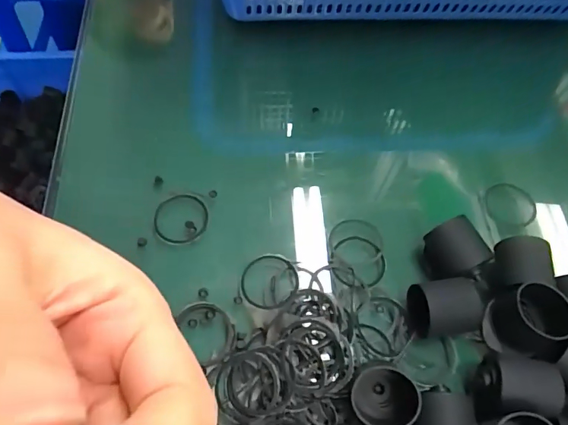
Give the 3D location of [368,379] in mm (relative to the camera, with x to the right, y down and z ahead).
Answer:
(45, 89, 235)

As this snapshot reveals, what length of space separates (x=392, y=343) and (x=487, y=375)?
0.050 m

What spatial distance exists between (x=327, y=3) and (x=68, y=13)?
2.252ft

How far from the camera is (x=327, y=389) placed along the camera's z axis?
0.751 feet

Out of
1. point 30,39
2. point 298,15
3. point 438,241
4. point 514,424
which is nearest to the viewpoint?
point 514,424

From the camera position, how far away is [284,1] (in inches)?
13.01

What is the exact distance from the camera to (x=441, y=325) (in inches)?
9.36

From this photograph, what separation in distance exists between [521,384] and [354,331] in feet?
0.281

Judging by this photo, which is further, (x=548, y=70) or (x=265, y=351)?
(x=548, y=70)

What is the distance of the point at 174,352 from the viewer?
0.106m

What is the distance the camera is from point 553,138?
27.21 inches

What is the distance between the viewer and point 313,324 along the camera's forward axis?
24.1 centimetres

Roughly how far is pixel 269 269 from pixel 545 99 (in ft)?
1.167

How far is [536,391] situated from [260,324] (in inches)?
5.67

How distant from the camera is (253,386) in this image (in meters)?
0.234

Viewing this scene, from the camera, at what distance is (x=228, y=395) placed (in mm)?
233

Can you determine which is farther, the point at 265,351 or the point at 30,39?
the point at 30,39

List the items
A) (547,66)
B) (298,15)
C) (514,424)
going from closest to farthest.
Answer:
(514,424) < (298,15) < (547,66)

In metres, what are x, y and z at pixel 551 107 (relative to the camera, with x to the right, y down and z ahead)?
(0.278, -0.109, 0.459)

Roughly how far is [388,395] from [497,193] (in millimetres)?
158

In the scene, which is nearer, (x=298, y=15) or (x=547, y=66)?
(x=298, y=15)

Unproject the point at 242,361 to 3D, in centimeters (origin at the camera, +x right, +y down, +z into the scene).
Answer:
(-2.2, 8.1, 24.0)

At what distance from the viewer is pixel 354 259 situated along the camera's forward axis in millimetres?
269
